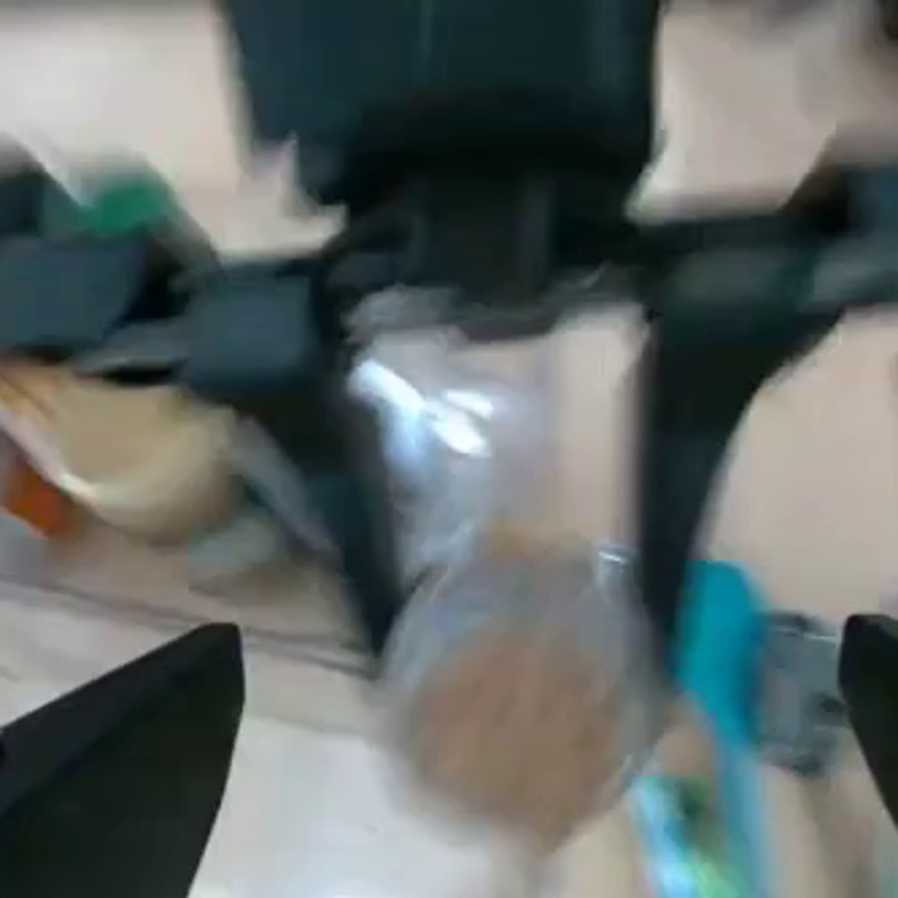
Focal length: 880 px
- Tell me whether the jar is above or below the gripper axis in the wrist view, and how far. Answer in a sentence.
- Moving 0.019 metres down aligns it.
- how much to nudge the hand left or right for the jar
Tell me briefly.
- From here, 0.001 metres left.
